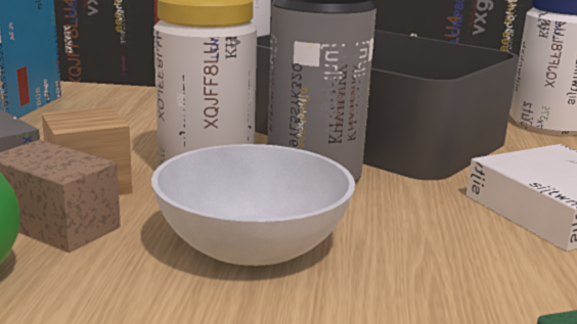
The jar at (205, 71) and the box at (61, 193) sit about one hundred twenty-three millimetres from each other.
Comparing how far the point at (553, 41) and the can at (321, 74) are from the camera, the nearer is the can at (321, 74).
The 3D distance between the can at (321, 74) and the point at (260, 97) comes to one hundred thirty-eight millimetres.
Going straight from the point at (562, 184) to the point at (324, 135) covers one hundred forty-five millimetres.
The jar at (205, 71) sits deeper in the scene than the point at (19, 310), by one hundred fourteen millimetres.
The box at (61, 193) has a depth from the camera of three hundred sixty-six millimetres.
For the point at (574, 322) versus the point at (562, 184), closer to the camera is the point at (574, 322).
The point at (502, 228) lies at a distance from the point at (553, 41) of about two hundred eighteen millimetres.
